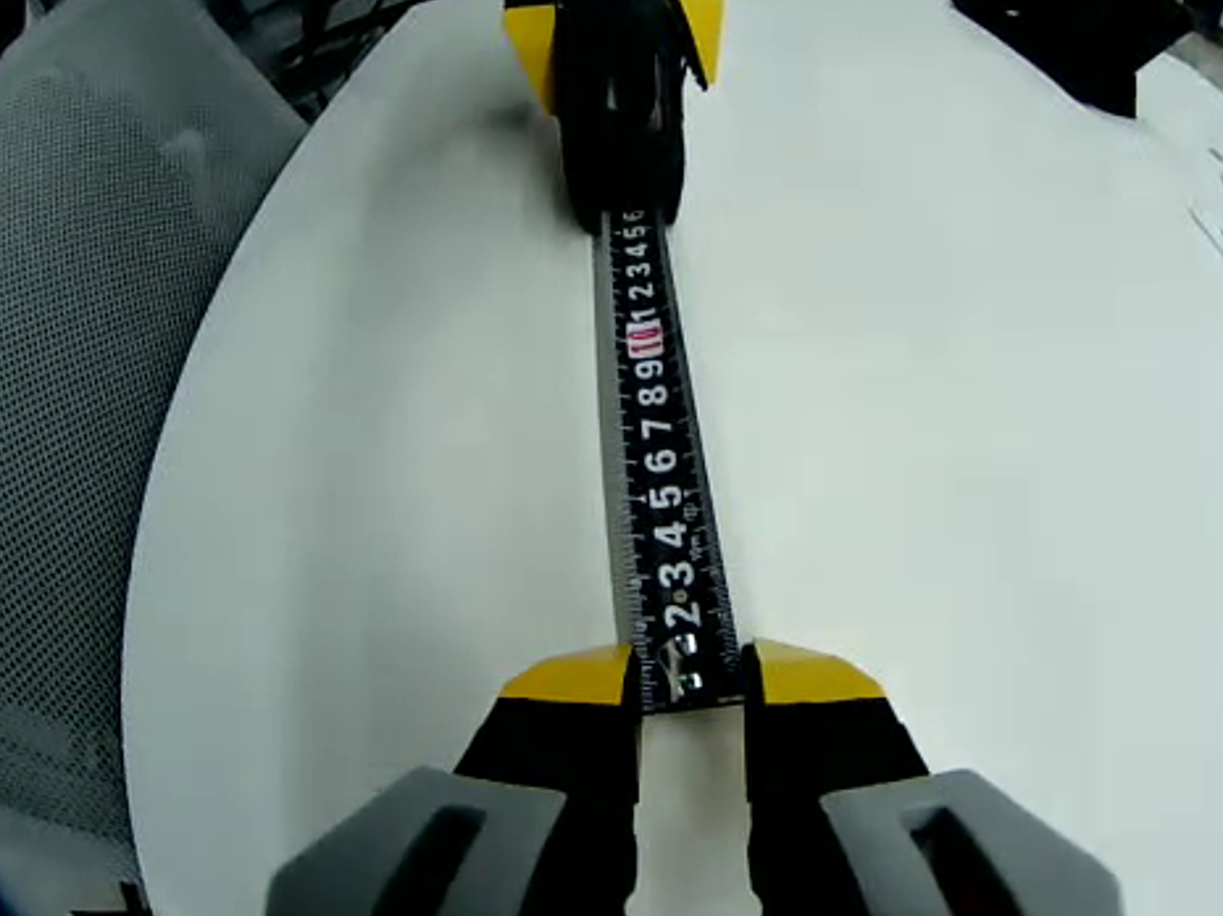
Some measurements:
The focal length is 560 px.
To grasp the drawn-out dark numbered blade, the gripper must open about 2.3 cm.
